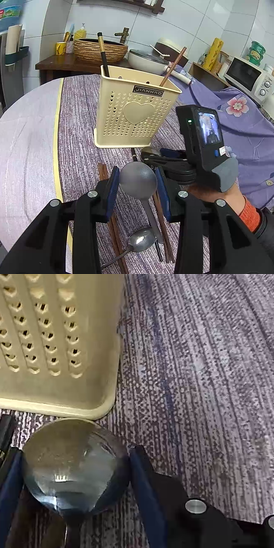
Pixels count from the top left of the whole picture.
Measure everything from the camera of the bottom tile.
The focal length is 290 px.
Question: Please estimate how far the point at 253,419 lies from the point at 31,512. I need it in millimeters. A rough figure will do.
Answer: 127 millimetres

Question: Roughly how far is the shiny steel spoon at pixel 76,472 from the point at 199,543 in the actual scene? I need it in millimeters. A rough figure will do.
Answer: 51 millimetres

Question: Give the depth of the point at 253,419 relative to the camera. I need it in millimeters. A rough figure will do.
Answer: 158 millimetres

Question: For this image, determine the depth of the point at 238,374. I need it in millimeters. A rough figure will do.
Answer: 171 millimetres

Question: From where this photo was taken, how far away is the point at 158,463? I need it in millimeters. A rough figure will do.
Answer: 140 millimetres

